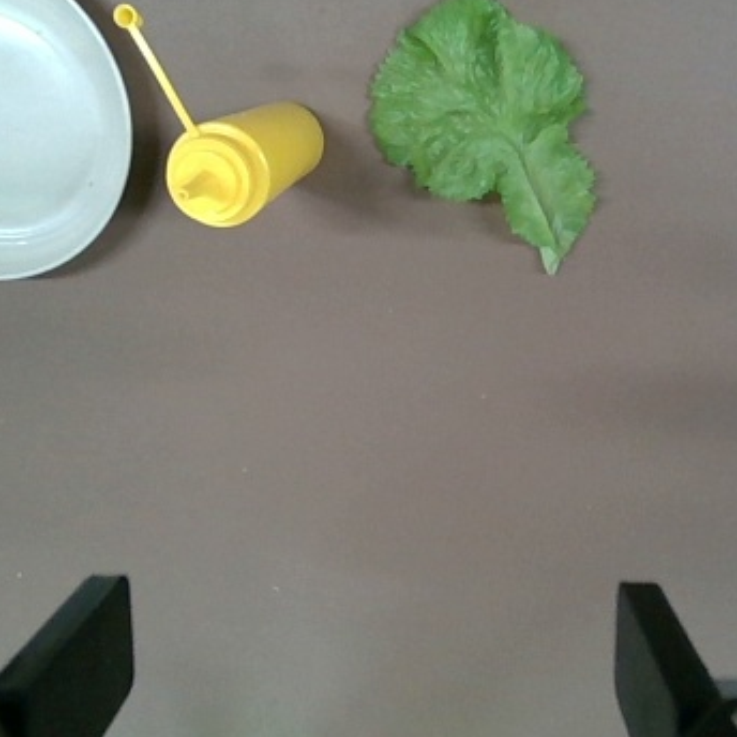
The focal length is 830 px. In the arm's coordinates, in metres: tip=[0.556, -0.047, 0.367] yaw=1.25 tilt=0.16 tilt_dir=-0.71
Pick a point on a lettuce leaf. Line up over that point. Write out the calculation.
Lettuce leaf: at (476, 93)
Going straight down, the gripper lands at: (448, 241)
Offset right in the image ≈ 0.017 m
Offset up in the image ≈ 0.090 m
Image right, in the arm's axes = (cos(yaw), sin(yaw)) = (cos(1.25), sin(1.25)) = (0.315, 0.949)
Image up, in the arm's axes = (-sin(yaw), cos(yaw)) = (-0.949, 0.315)
Move = offset right * image right + offset up * image up = 0.017 * (0.315, 0.949) + 0.090 * (-0.949, 0.315) = (-0.080, 0.044) m
New position = tip + move = (0.556, -0.047) + (-0.080, 0.044) = (0.476, -0.003) m
Length of the move = sqrt((-0.080)^2 + 0.044^2) = 0.091 m
Lined up before moving (within 0.02 m)? 0.091 >= 0.02, so no
